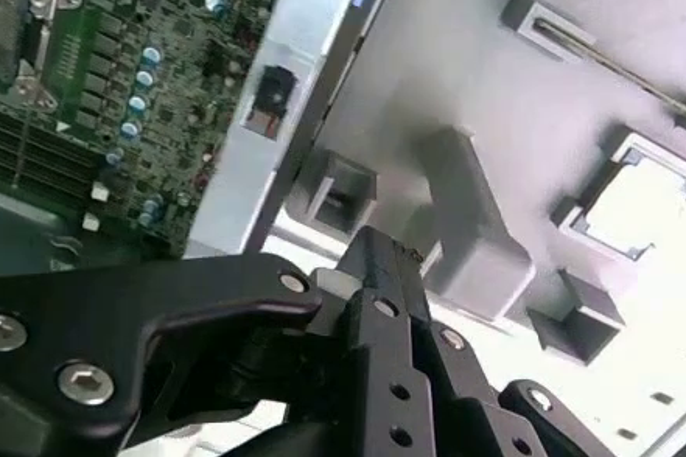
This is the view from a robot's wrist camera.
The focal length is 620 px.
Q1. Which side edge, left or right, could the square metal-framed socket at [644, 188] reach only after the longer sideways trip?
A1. left

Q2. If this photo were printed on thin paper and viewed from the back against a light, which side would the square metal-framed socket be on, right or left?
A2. left

